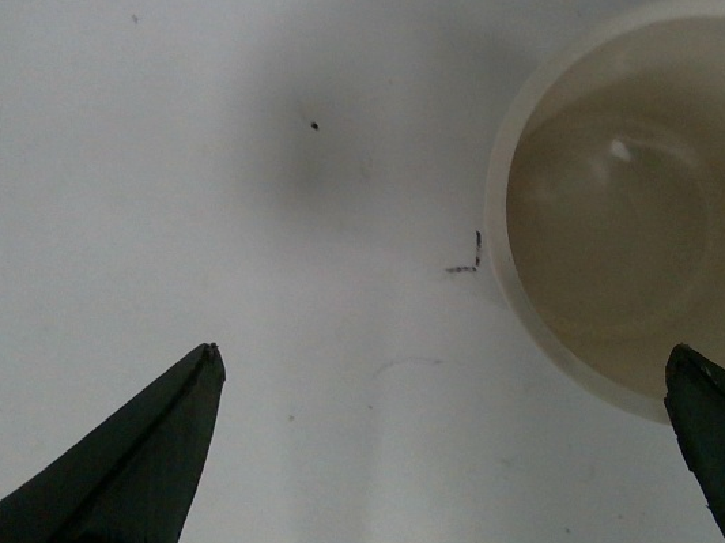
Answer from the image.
required lateral move for the mug at (654, 206) ... Right.
the mug at (654, 206) approach depth from the gripper tips ... 9 centimeters.
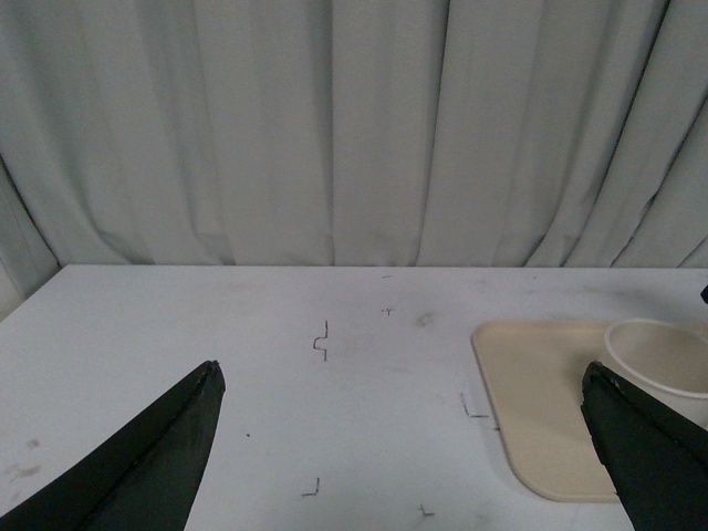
required lateral move for the mug at (664, 354) ... Right.
the mug at (664, 354) approach depth from the gripper tips ... 22 centimeters.
